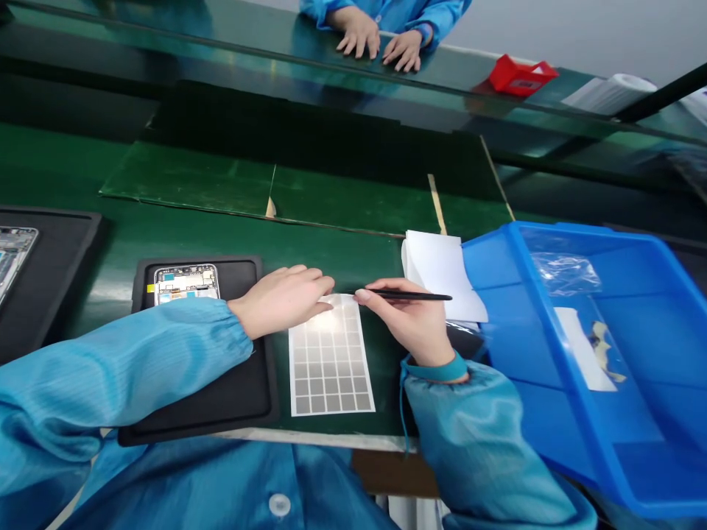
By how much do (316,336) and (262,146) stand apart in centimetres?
43.5

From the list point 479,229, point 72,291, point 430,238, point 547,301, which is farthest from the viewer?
point 479,229

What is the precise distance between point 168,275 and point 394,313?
280 mm

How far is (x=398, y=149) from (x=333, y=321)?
0.464m

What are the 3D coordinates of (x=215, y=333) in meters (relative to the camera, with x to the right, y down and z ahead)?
(-0.116, 0.079, 0.177)

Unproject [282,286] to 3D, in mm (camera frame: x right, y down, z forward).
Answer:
(-76, 31, 244)

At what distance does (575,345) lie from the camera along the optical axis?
1.528ft

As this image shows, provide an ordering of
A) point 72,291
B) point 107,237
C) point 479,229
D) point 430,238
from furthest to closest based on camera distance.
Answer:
point 479,229
point 430,238
point 107,237
point 72,291

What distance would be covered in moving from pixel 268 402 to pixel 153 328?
0.168 meters

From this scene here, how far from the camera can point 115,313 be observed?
209mm

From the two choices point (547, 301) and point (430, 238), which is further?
point (430, 238)

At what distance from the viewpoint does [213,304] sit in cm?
20.4

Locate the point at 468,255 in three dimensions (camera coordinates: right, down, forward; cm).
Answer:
(17.1, -2.1, 44.8)

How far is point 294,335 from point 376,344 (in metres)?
0.110

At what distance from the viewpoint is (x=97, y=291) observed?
214mm

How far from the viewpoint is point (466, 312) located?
419 millimetres

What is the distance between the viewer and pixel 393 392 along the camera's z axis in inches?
12.85

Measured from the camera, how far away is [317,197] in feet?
1.272

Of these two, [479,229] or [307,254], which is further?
[479,229]

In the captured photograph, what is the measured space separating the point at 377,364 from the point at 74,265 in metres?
0.412

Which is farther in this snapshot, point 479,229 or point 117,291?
point 479,229

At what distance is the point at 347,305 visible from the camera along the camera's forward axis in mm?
340

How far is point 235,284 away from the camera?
10.83 inches
